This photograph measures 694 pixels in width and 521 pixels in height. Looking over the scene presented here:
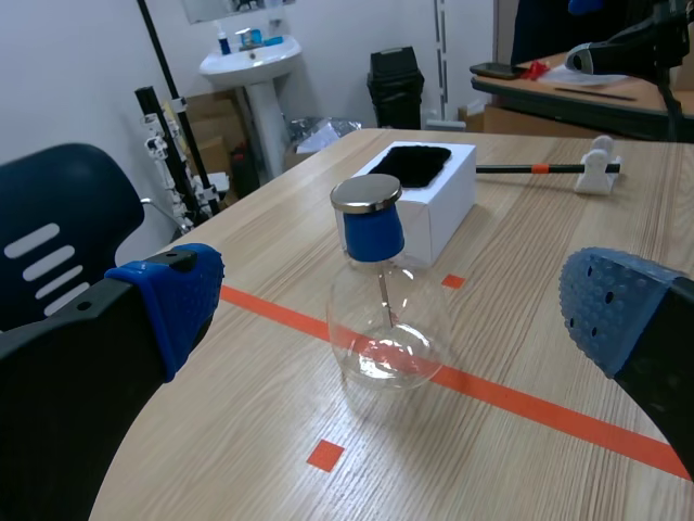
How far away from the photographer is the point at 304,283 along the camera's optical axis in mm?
465

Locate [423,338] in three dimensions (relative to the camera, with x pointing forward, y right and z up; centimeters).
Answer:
(29.9, 5.1, -4.9)

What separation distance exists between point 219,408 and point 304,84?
2466 millimetres

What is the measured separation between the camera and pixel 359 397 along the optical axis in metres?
0.329

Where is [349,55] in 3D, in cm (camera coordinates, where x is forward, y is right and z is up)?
(243.3, -0.6, 121.8)

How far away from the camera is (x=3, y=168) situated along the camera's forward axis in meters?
0.801

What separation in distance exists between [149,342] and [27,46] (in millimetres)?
1864

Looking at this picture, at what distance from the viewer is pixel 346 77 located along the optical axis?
2.497 metres

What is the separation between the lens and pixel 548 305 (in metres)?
0.381

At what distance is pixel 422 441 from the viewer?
0.954 ft

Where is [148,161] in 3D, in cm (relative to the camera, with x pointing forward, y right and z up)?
(188.4, -90.1, 47.6)

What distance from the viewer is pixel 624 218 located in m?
0.475

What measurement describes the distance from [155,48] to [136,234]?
39.54 inches

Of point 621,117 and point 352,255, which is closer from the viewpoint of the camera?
point 352,255

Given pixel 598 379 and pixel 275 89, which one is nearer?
pixel 598 379

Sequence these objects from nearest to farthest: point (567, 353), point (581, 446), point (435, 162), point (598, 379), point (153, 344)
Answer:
1. point (153, 344)
2. point (581, 446)
3. point (598, 379)
4. point (567, 353)
5. point (435, 162)

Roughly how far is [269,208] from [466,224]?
0.954 feet

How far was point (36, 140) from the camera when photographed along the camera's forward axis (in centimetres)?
147.1

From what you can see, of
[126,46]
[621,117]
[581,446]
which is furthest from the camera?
[126,46]

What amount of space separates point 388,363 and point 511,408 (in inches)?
3.69

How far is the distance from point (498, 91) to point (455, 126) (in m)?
1.599

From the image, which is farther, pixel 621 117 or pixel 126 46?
pixel 126 46

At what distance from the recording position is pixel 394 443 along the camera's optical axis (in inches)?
11.55
